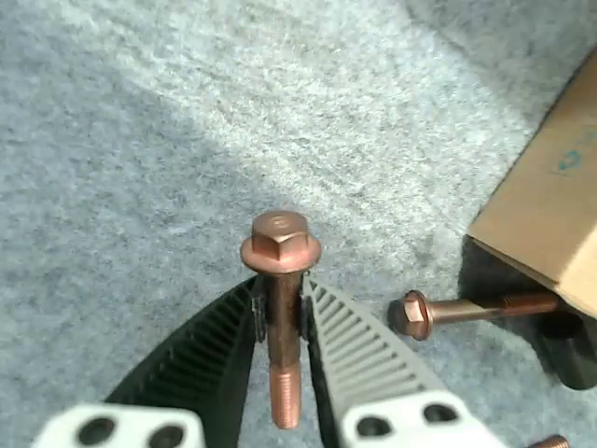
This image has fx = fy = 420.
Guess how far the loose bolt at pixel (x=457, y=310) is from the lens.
about 6.8in
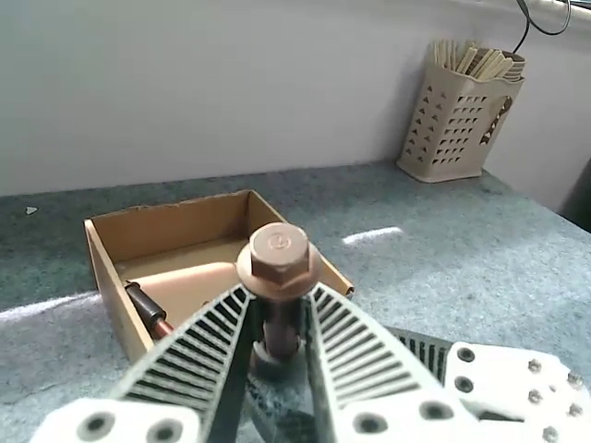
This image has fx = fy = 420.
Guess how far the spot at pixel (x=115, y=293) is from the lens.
about 10.7in
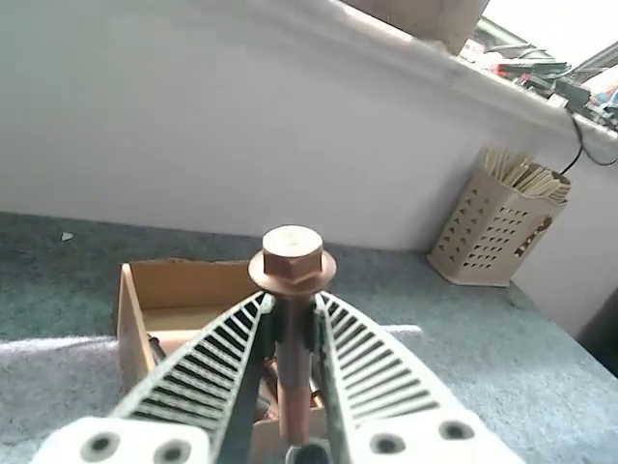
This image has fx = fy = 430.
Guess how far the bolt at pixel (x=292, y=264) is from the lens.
about 4.3in
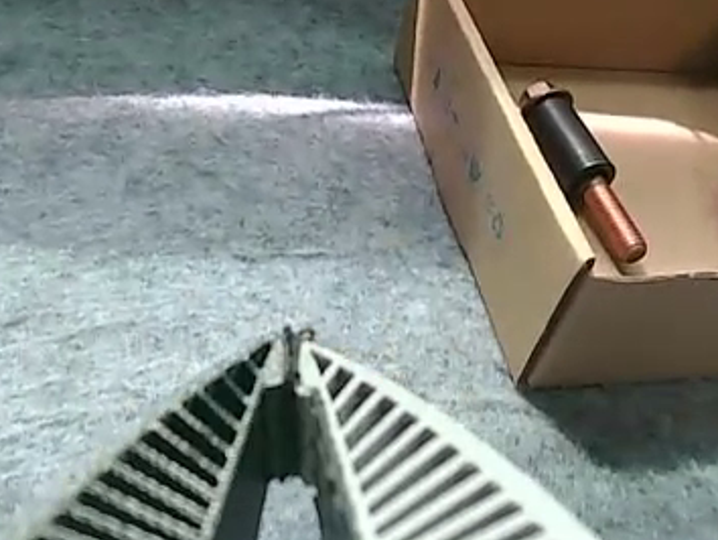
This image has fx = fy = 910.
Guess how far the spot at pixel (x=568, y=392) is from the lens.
about 10.1in
